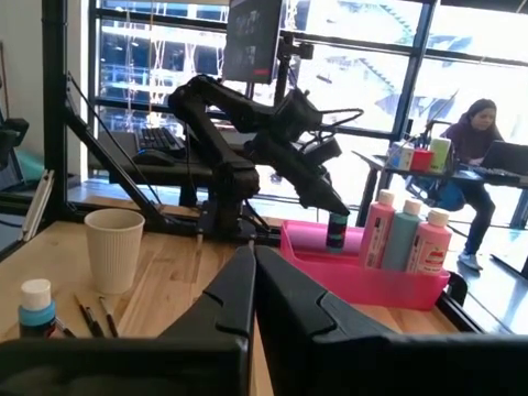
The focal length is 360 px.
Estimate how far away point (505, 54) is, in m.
3.273
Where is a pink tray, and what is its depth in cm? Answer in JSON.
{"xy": [383, 287], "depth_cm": 55.7}
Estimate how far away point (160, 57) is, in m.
3.394
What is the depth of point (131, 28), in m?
3.336
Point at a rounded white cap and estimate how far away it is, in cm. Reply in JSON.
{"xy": [35, 287], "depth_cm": 34.5}
